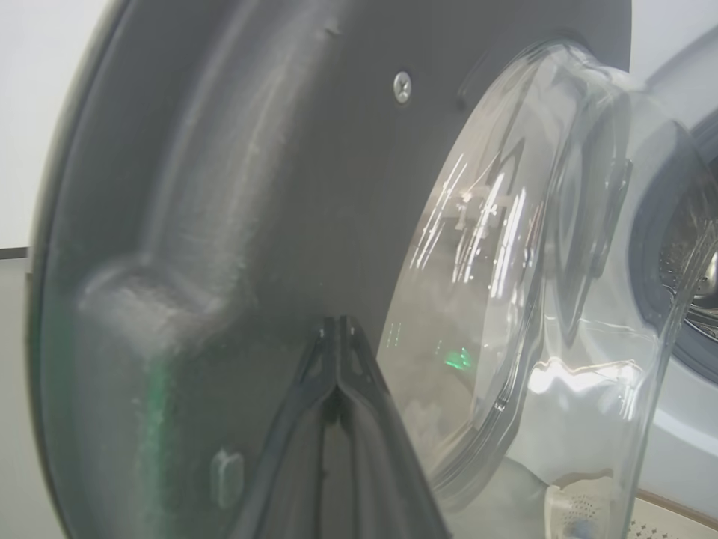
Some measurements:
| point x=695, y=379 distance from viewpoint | 401 mm |
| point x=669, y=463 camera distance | 438 mm |
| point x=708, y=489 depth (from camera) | 419 mm |
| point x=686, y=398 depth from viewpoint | 406 mm |
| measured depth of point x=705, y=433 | 401 mm |
